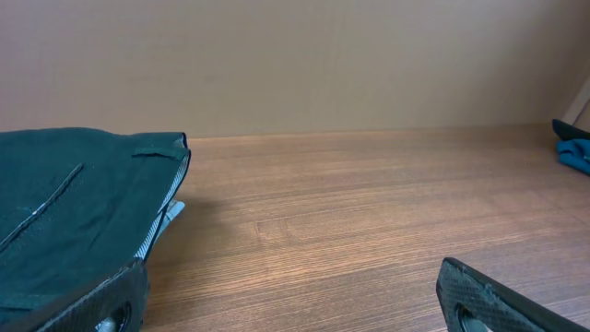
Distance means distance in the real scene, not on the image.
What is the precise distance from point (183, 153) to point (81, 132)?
0.419 feet

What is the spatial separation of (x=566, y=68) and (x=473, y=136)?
13.05 inches

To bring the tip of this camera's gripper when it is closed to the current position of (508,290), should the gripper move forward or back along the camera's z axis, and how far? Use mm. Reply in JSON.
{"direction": "back", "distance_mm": 24}

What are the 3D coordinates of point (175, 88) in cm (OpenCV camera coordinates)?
(-21.5, -14.1, 53.5)

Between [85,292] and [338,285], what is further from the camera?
[338,285]

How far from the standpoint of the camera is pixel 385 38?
1.955 ft

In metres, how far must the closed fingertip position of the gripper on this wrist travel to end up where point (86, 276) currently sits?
0.189

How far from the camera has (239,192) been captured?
1.451 ft

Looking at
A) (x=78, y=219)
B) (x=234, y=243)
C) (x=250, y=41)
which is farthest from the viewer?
(x=250, y=41)

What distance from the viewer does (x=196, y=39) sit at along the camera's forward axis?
1.655ft

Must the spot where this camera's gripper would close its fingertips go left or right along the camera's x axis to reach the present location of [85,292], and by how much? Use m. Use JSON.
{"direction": "left", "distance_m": 0.048}

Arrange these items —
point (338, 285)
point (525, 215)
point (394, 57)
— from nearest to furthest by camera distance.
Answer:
point (338, 285) < point (525, 215) < point (394, 57)

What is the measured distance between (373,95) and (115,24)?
49.7 centimetres

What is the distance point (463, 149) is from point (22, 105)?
2.712 ft

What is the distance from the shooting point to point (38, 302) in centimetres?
19.5

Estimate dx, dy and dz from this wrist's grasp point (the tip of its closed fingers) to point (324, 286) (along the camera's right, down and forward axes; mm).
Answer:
(30, 89, 211)

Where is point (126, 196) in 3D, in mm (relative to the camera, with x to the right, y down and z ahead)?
(-148, 26, 261)

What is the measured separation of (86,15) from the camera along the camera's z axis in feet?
1.466

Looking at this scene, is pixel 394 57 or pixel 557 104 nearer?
pixel 394 57

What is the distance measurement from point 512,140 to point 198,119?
0.720 meters

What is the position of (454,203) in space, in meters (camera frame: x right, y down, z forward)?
(0.246, 0.056, 0.458)

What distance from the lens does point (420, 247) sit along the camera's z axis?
0.368 m

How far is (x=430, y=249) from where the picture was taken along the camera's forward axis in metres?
0.366

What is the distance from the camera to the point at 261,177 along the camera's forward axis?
48.4 cm

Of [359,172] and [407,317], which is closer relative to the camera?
[407,317]

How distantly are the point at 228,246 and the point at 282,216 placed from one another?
0.086 meters

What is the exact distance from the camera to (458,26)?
0.627 meters
